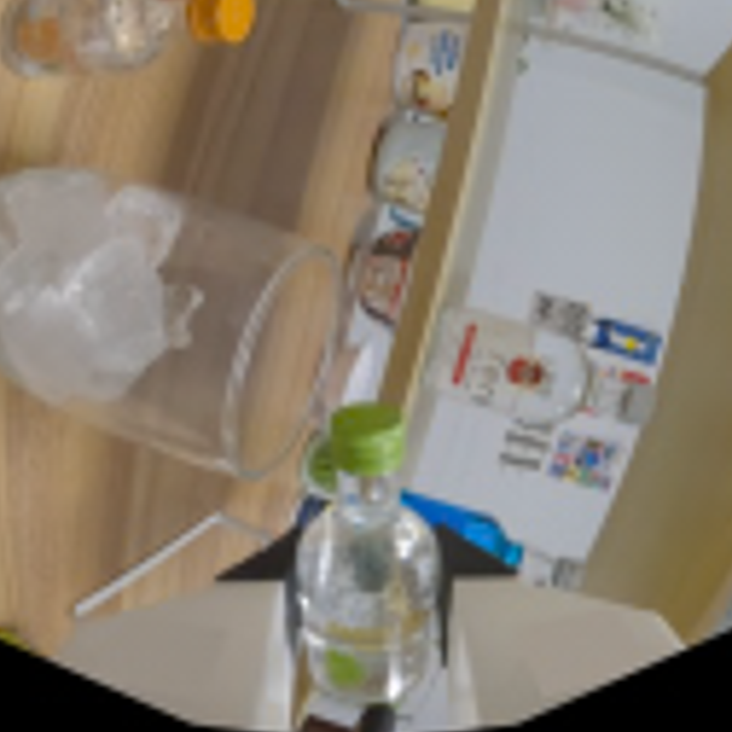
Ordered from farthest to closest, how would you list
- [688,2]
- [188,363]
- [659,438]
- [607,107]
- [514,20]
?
[607,107] → [688,2] → [659,438] → [514,20] → [188,363]

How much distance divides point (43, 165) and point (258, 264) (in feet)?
0.445

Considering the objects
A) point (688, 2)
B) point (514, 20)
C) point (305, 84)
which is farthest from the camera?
point (688, 2)

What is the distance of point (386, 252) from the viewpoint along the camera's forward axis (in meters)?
0.570

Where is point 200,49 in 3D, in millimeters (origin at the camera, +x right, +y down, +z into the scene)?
(-90, -167, 224)

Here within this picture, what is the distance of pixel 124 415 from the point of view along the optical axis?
112mm

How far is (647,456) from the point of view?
31.3cm

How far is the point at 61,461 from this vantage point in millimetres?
230

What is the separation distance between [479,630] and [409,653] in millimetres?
44

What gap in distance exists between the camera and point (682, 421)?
0.884 ft

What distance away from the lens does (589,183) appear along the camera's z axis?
5.807ft

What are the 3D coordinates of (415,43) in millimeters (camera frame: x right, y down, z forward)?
(62, -380, 515)

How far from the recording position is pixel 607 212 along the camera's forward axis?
1.773 m

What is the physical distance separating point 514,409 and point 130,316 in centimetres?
14.6

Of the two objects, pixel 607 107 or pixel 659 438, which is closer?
pixel 659 438

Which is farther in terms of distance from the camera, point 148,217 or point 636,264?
point 636,264

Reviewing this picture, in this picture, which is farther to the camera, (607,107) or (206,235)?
(607,107)

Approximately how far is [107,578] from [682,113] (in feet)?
7.601

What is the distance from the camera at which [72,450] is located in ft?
0.780

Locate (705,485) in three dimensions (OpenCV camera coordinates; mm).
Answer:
(175, 69, 215)

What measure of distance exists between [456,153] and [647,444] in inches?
10.40

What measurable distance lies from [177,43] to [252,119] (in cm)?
9.8

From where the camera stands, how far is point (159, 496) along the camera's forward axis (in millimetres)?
341
